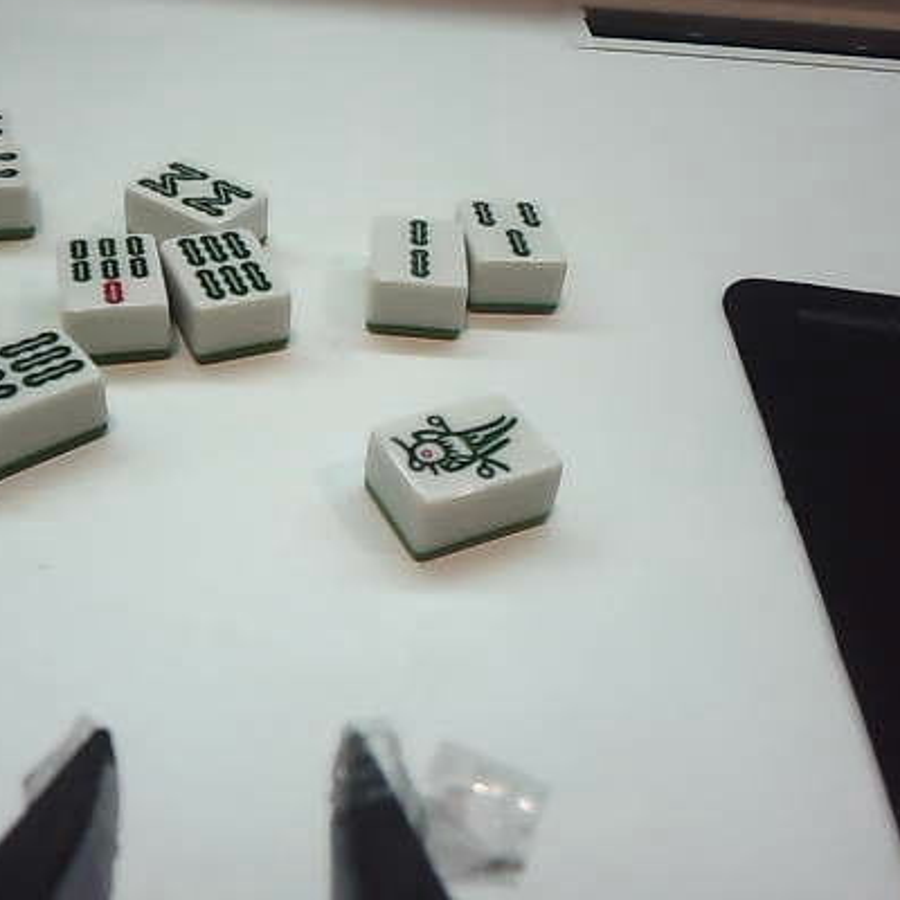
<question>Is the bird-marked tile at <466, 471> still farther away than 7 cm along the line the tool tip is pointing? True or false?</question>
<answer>true</answer>
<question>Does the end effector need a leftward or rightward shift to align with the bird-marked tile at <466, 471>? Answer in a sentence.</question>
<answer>From the hand's current position, the bird-marked tile at <466, 471> is to the right.</answer>
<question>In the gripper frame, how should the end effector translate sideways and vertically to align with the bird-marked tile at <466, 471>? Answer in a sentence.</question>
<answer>The in-plane displacement from the gripper axis to the bird-marked tile at <466, 471> amounts to 4.4 cm right and 7.3 cm down.</answer>
